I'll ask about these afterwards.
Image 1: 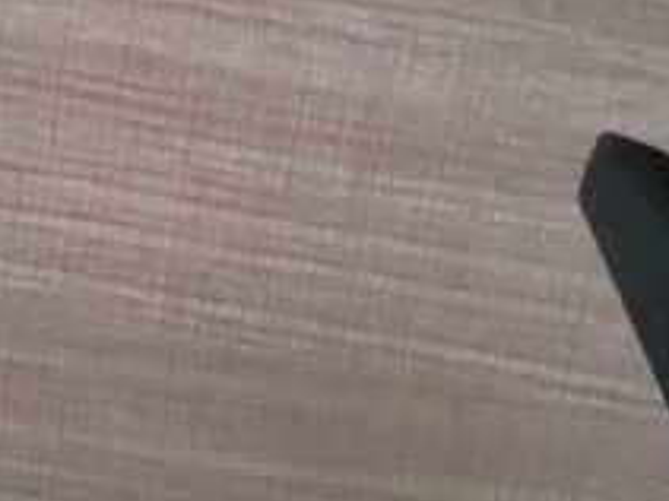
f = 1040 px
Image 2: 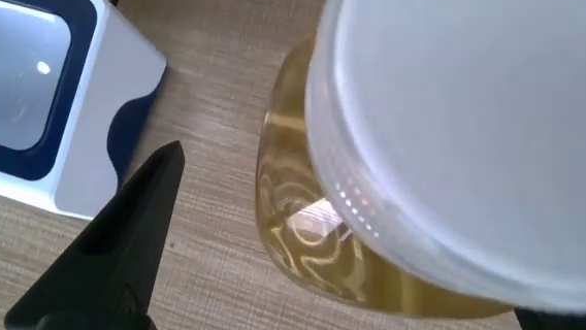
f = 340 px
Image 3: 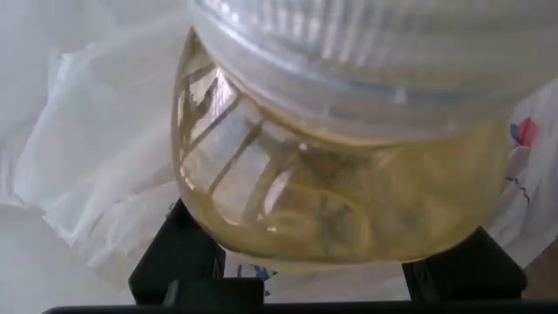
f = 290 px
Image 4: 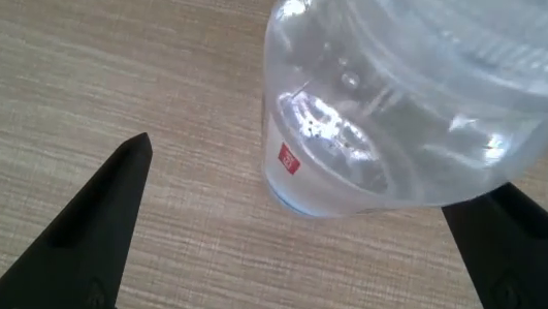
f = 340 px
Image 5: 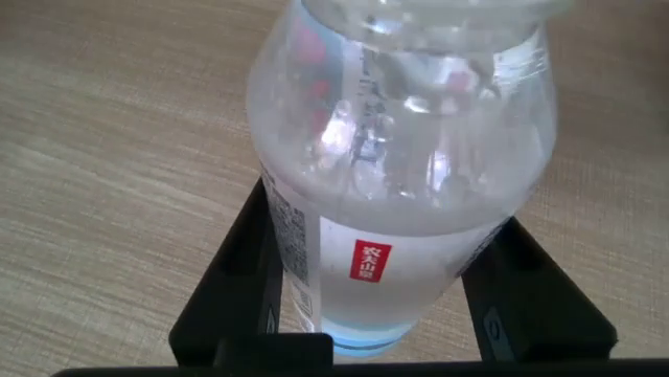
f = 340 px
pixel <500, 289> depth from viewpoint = 0.081 metres
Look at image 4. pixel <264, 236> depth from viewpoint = 0.222 metres
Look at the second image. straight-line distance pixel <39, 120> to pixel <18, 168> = 0.026 metres
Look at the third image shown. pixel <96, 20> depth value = 0.144 metres
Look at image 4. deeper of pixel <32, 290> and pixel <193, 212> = pixel <193, 212>
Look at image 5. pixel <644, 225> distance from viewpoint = 0.243 metres
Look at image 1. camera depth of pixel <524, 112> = 0.253 metres
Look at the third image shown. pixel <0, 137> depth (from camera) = 0.147 metres
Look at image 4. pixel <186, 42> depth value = 0.248 metres
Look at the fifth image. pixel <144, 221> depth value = 0.222 metres
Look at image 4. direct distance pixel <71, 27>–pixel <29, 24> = 0.031 metres
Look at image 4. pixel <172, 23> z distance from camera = 0.251 metres
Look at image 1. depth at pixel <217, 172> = 0.248 metres
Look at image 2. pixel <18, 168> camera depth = 0.159 metres
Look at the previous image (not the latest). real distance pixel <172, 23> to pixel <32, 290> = 0.228 metres
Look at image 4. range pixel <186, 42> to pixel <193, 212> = 0.125 metres
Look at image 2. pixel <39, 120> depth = 0.167 metres
